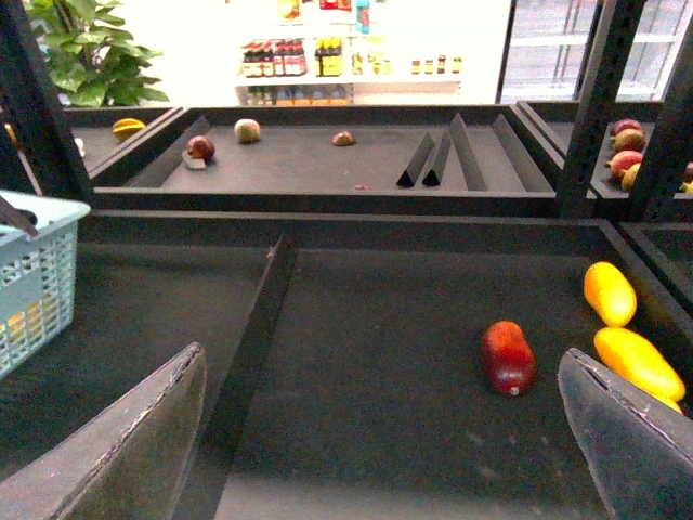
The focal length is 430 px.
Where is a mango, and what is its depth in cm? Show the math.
Position in the image: (610, 293)
Edges: (589, 268), (630, 319)
Size in pixels = √((630 − 589)² + (319 − 268)²) = 65 px
Actual size ≈ 10.6 cm
Depth = focal length × actual size ÷ size in pixels = 430 × 10.6 ÷ 65 = 70.1 cm
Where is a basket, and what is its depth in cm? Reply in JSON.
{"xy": [37, 265], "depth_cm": 58.2}
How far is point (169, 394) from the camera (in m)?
0.081
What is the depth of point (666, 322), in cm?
60.2
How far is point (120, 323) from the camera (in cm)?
71.4
